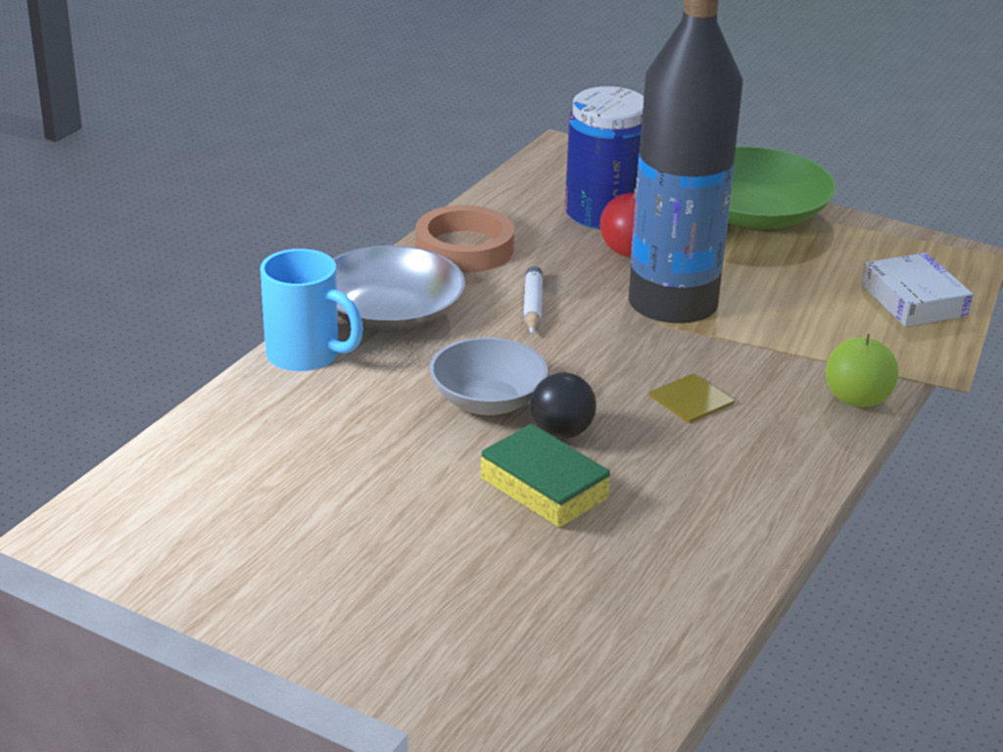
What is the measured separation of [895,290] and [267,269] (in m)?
0.598

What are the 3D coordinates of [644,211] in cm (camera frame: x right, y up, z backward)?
(13.3, 15.3, -157.6)

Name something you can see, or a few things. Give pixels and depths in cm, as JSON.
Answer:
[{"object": "jar", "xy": [601, 151], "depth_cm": 172.2}, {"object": "ball", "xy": [563, 405], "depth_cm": 142.0}]

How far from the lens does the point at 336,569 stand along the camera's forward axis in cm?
130.2

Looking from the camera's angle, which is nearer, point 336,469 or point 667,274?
point 336,469

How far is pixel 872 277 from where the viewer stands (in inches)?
65.64

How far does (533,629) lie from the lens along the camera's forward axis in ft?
4.104

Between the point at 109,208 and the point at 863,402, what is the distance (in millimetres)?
2179

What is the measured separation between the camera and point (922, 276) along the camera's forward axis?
165.5 centimetres

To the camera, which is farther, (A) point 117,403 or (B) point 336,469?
(A) point 117,403

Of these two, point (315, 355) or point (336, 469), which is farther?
point (315, 355)

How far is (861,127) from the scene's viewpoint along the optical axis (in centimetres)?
375.0

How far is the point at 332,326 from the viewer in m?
1.531

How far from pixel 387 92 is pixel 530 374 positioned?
7.998 feet

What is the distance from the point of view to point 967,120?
12.451 ft

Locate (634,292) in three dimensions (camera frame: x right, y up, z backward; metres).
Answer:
(0.128, 0.080, -1.631)

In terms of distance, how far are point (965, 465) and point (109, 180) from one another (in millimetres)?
1787

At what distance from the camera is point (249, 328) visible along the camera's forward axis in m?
2.976
